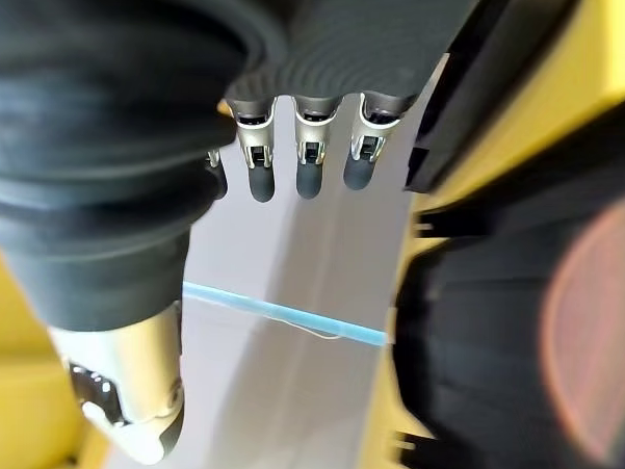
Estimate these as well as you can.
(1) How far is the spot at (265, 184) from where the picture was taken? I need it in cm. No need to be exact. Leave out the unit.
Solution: 18
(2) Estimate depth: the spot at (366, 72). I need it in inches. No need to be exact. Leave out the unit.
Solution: 3
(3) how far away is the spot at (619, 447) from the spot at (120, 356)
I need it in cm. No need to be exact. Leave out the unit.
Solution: 15
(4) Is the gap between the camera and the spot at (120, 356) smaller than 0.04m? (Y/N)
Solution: N.
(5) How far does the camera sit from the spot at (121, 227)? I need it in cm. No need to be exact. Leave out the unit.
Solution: 6
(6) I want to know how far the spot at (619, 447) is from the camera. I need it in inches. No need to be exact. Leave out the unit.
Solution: 4
